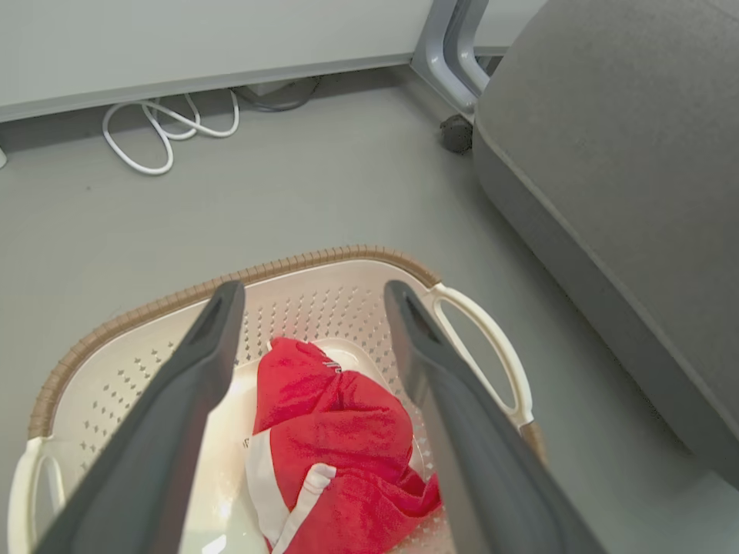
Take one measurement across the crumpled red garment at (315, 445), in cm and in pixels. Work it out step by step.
Physical size ~ 13.9 cm
Edges: (248, 445), (414, 445)
Apparent size = 414 - 248 = 166 px
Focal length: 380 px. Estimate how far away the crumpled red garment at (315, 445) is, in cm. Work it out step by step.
Depth = focal length * physical size / apparent size = 380 * 13.9 / 166 = 31.8 cm
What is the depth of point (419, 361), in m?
0.075
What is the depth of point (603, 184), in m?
0.365
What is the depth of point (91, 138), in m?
0.521
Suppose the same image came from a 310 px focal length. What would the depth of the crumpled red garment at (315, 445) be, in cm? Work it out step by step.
Depth = focal length * physical size / apparent size = 310 * 13.9 / 166 = 26.0 cm
